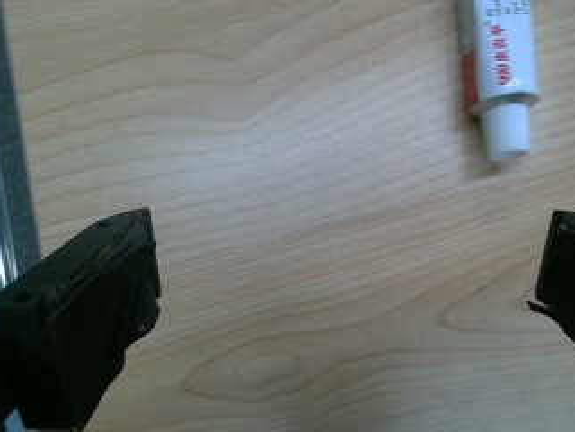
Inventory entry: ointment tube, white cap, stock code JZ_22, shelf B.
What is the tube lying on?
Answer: The tube is lying on a light surface with a wood-grain pattern.
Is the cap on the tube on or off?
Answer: The cap is on the tube.
So how far is the spot at pixel (182, 130) from the tube at (498, 76), in cm? Return JSON.
Answer: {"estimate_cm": 11.5}
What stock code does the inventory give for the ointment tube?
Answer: JZ_22
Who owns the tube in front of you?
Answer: I can't tell who owns it from the photo.
